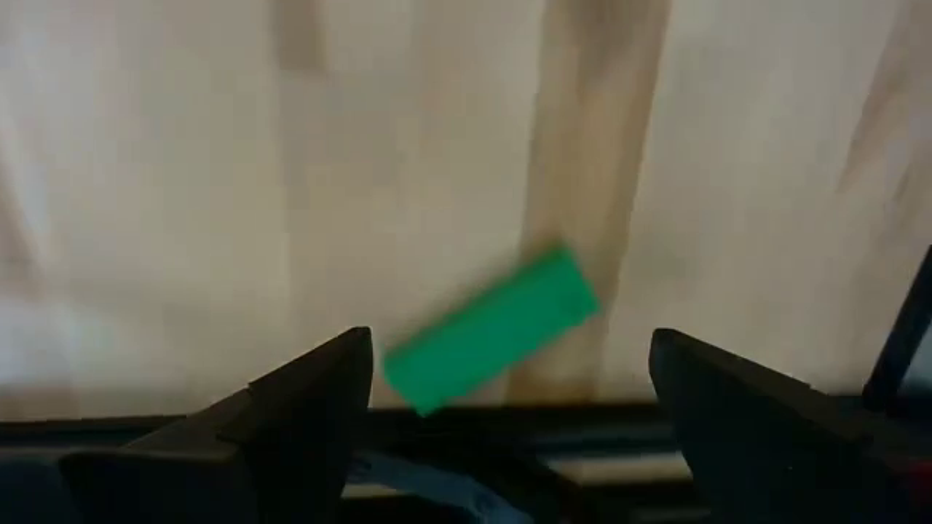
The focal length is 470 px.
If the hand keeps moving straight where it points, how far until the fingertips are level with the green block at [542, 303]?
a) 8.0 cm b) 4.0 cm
a
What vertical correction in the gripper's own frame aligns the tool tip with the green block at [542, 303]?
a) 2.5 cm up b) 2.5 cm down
b
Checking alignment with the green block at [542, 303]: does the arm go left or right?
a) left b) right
b
